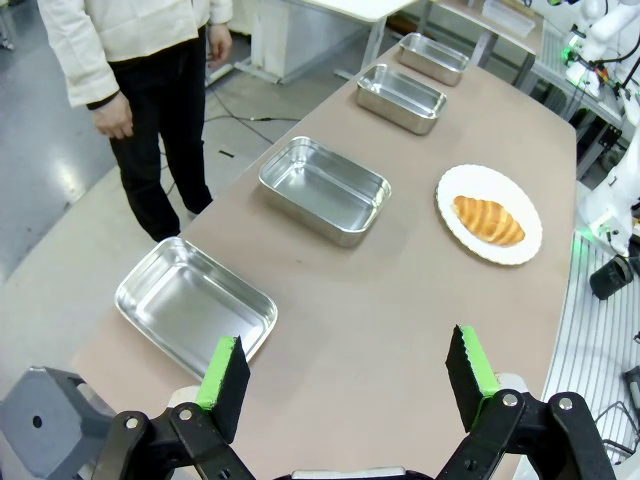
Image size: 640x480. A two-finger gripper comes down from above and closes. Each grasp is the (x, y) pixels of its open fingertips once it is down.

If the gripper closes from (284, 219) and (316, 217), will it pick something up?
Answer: No

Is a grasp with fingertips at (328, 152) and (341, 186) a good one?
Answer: Yes

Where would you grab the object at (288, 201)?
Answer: [[254, 207], [283, 189]]

